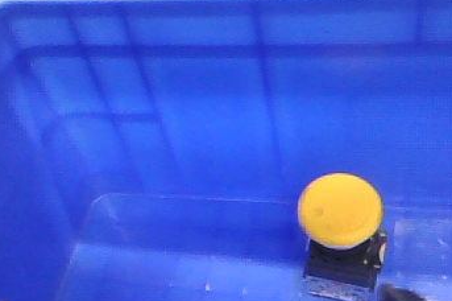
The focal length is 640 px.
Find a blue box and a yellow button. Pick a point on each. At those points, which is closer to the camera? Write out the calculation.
Blue box: at (103, 149), depth: about 38.4 cm
Yellow button: at (340, 207), depth: about 29.1 cm
Comparison: 29.1 < 38.4
Closer to the camera: yellow button
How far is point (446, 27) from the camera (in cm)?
26.5
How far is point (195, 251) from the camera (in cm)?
38.1
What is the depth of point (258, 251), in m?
0.372
